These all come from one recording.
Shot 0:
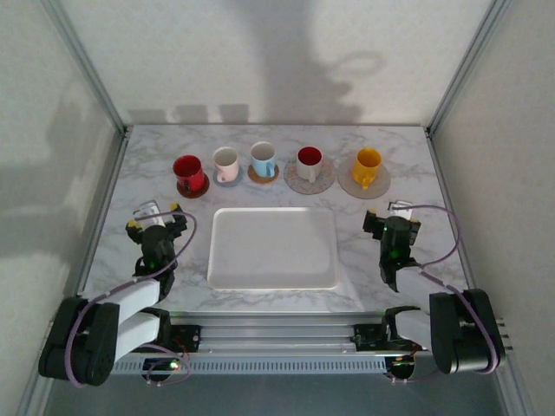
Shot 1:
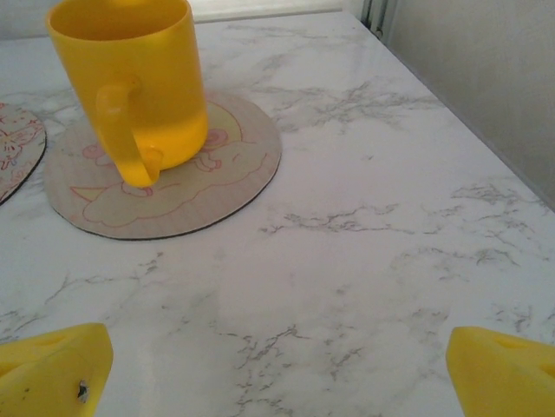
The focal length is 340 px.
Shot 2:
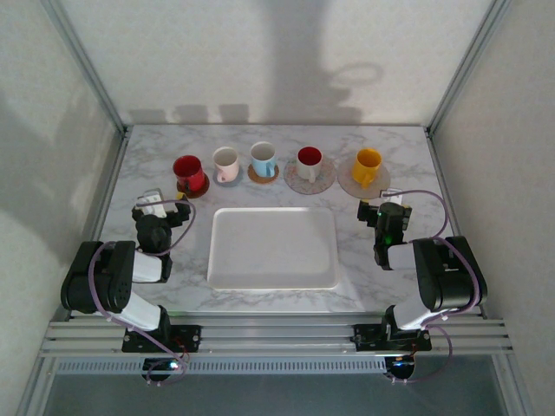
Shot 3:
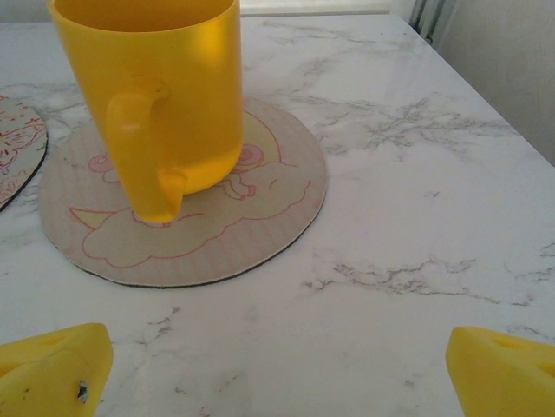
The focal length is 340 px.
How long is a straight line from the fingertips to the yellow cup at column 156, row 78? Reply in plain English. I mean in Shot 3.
Distance from the fingertips to the yellow cup at column 156, row 78: 110 mm.
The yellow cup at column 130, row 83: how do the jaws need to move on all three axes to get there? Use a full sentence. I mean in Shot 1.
Expressed in the hand's own frame, the displacement to the yellow cup at column 130, row 83 is 79 mm to the left, 59 mm up and 119 mm forward.
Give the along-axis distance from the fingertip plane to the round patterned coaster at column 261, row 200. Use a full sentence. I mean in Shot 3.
Ignoring sideways offset, the round patterned coaster at column 261, row 200 is ahead of the fingertips along the approach axis by 122 mm.
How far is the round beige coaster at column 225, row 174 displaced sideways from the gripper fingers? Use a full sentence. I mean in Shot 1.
I need to move sideways to line up with the round beige coaster at column 225, row 174, and the move is 40 mm to the left.
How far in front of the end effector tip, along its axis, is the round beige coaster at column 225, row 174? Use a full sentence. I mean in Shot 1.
The axial distance from the jaws to the round beige coaster at column 225, row 174 is 171 mm.
